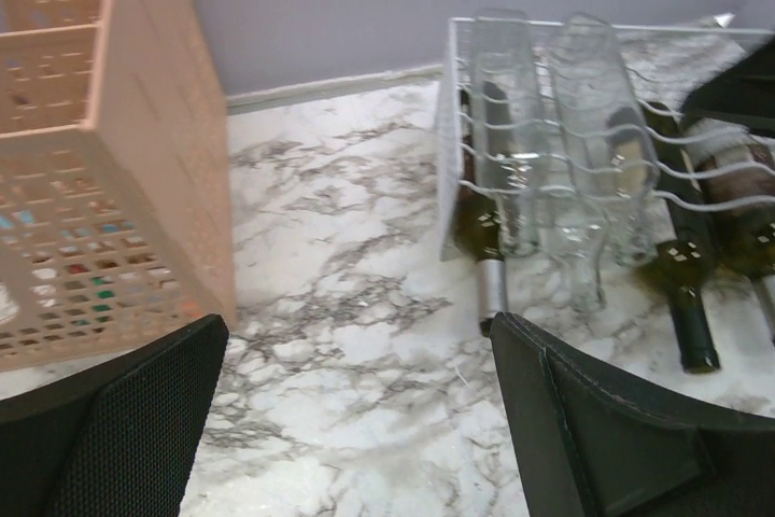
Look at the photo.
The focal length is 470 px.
Between the peach perforated plastic organizer at (73, 139) and the wine bottle at (476, 221), the end-of-arm tool is nearest to the peach perforated plastic organizer.
